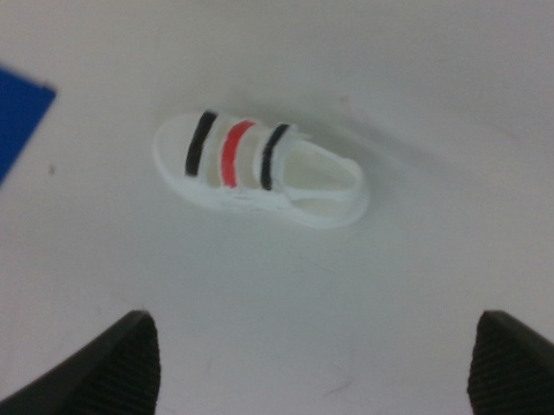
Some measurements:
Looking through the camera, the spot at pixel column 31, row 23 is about 336 millimetres away.
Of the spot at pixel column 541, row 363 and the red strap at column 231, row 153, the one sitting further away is the red strap at column 231, row 153.
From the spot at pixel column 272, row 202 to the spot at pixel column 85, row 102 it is 136 millimetres.
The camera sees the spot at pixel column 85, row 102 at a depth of 327 millimetres.
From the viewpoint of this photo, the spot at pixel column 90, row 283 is 302 millimetres away.
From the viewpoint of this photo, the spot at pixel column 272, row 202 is 296 millimetres away.
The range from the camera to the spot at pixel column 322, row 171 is 286 millimetres.
